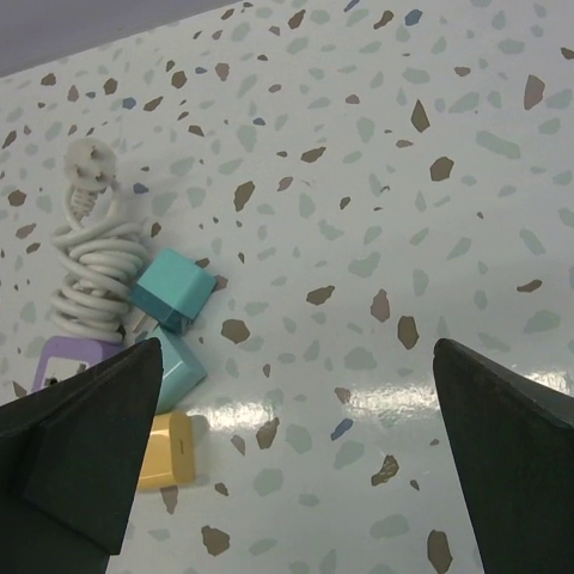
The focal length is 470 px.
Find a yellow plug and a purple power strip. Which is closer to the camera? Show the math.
Yellow plug: pixel (168, 460), depth ~ 27.2 cm
Purple power strip: pixel (67, 355), depth ~ 30.3 cm
Depths: 27.2 < 30.3
Answer: yellow plug
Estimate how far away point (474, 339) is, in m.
0.273
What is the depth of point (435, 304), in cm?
28.5
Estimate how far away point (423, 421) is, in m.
0.267
